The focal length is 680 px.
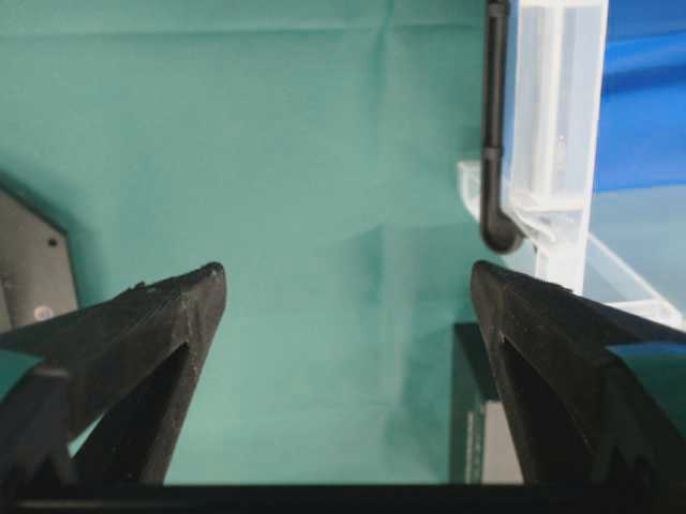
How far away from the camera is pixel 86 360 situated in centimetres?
9.9

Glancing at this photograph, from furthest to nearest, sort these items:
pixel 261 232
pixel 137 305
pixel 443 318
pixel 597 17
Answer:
pixel 443 318 > pixel 261 232 > pixel 597 17 > pixel 137 305

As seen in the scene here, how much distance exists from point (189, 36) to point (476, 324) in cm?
24.7

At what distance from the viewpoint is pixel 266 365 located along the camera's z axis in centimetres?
44.5

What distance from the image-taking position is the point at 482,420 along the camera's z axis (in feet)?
1.23

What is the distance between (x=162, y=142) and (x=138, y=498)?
1.073 ft

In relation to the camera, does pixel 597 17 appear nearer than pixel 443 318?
Yes

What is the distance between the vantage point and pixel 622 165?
0.40 metres

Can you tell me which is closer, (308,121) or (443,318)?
(308,121)

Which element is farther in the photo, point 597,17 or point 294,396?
point 294,396

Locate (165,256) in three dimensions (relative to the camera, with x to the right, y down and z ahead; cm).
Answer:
(-10.0, 0.3, 41.2)

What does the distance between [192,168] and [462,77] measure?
163 millimetres

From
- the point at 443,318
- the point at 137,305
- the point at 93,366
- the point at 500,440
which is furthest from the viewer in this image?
the point at 443,318

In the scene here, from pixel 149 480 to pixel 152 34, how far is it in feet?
0.97

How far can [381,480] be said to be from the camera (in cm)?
48.6

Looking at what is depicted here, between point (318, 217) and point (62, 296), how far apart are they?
16.0 centimetres

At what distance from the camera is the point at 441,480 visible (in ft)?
1.61

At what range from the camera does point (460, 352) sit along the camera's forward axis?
0.42 meters

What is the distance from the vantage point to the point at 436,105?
391mm

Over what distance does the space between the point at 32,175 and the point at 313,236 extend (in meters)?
0.17

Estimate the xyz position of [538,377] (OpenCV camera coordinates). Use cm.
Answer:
(4.2, 2.5, 13.8)

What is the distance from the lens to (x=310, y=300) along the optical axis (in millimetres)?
430

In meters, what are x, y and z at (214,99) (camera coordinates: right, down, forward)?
(-0.065, -0.085, 0.380)
